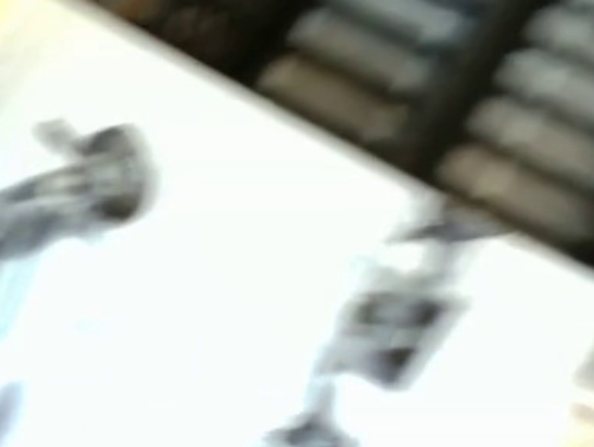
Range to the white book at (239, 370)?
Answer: approximately 22 centimeters
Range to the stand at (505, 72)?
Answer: approximately 39 centimeters
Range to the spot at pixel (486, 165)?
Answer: approximately 38 centimeters
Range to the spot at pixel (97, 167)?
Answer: approximately 24 centimeters
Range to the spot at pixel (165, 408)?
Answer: approximately 21 centimeters
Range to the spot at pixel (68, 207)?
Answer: approximately 23 centimeters
